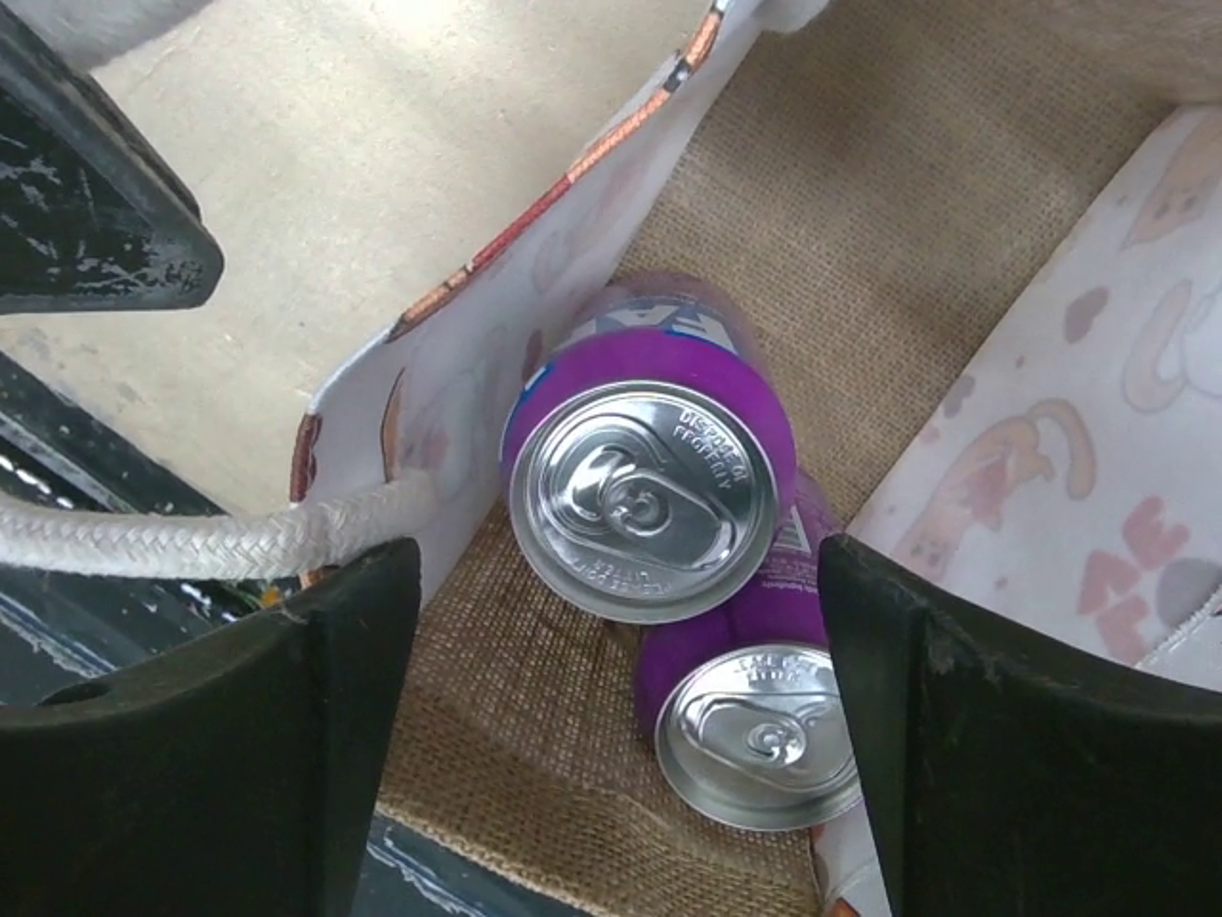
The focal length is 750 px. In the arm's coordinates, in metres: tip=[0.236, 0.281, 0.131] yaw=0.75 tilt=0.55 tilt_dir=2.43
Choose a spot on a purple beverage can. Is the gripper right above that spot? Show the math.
Purple beverage can: pixel (652, 457)
Where the gripper would land: (619, 538)
Gap right in the image ≈ 0.006 m
Gap up in the image ≈ 0.017 m
Image right, in the arm's axes = (cos(yaw), sin(yaw)) = (cos(0.75), sin(0.75)) = (0.732, 0.682)
Image up, in the arm's axes = (-sin(yaw), cos(yaw)) = (-0.682, 0.732)
Move = gap right × image right + gap up × image up = 0.006 × (0.732, 0.682) + 0.017 × (-0.682, 0.732) = (-0.007, 0.017) m
Goal = tip + move = (0.236, 0.281) + (-0.007, 0.017) = (0.229, 0.298) m
Length of the move = √((-0.007)² + 0.017²) = 0.018 m
Lined up (within 0.02 m)? 0.018 < 0.02, so yes
